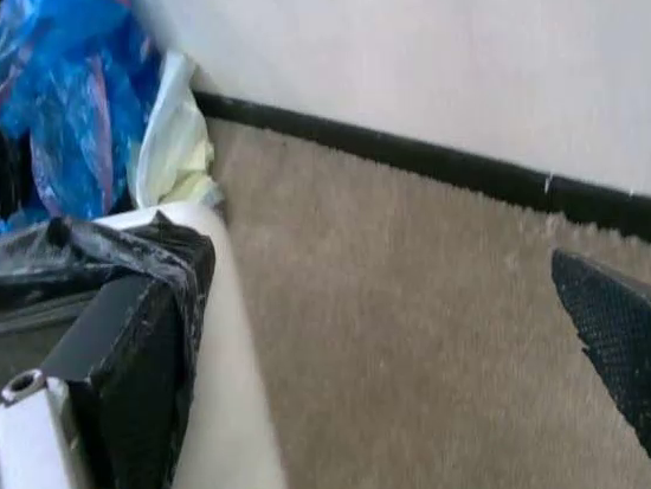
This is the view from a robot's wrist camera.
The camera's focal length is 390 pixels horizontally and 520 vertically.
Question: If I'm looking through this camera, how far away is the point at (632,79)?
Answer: 318 millimetres

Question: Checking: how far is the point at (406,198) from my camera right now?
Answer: 571 millimetres

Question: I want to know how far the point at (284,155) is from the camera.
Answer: 723 millimetres

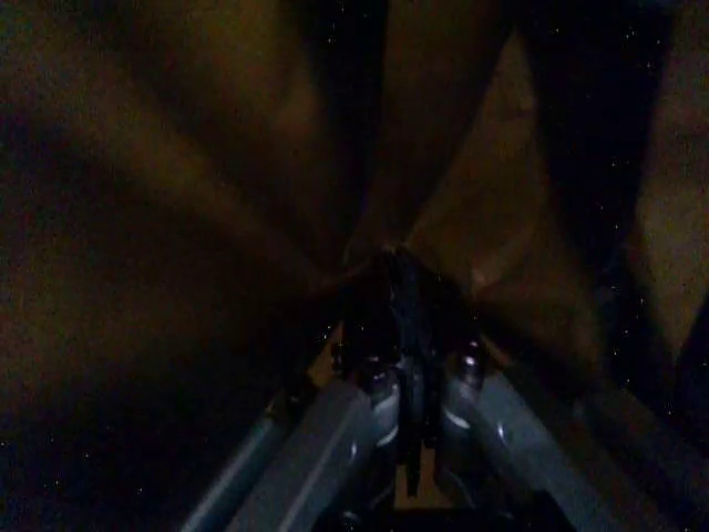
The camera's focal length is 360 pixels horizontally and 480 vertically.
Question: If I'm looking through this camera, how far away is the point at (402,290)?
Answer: 116 millimetres

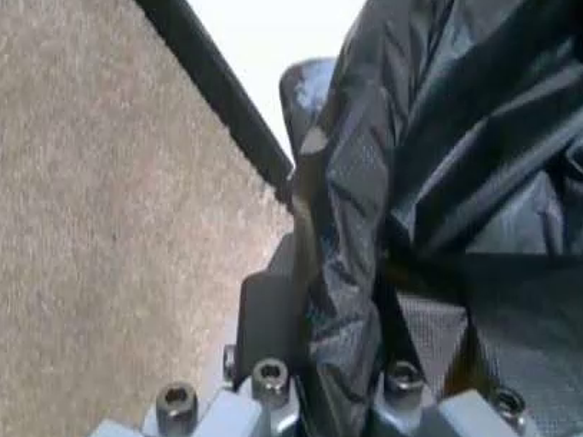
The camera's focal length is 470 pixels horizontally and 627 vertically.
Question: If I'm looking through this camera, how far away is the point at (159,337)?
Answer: 497 millimetres

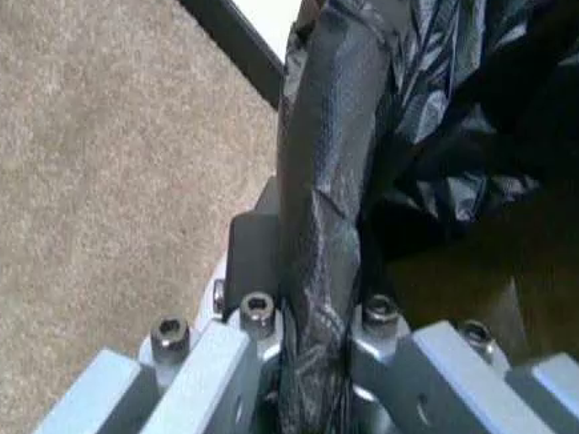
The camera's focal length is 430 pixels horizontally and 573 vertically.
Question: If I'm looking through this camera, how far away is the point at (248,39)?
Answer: 509 millimetres

